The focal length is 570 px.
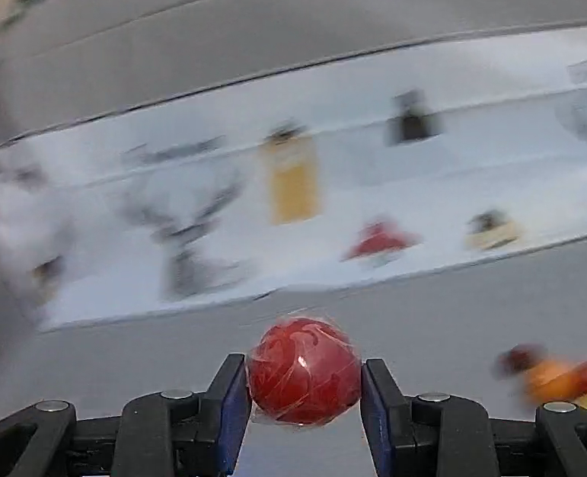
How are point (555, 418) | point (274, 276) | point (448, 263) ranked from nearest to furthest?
point (555, 418) → point (448, 263) → point (274, 276)

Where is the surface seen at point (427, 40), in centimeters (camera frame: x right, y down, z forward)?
(16.6, -24.7, 66.9)

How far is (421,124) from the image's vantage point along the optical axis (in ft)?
2.251

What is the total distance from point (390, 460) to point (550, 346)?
0.418 meters

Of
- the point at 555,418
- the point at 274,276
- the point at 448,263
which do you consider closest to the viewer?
the point at 555,418

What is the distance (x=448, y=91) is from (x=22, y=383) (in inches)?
24.33

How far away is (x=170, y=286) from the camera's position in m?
0.703

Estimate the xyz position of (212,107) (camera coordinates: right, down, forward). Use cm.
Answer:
(-10.7, -17.2, 73.4)

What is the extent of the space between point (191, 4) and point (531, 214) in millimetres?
513

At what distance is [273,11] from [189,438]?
68.4 cm

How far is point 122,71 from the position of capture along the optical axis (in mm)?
741

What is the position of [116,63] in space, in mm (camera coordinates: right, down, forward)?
(-246, -242, 740)

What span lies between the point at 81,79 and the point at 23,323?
0.345m

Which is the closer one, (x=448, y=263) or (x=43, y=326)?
(x=448, y=263)

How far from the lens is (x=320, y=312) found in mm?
596

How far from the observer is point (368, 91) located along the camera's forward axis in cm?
69.3

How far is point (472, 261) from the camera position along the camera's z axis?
0.605m

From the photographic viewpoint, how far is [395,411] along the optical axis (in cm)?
10.5

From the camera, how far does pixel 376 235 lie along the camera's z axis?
26.76 inches

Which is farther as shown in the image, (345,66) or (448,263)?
(345,66)

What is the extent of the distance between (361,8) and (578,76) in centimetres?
29.2

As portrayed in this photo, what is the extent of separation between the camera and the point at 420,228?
2.197ft
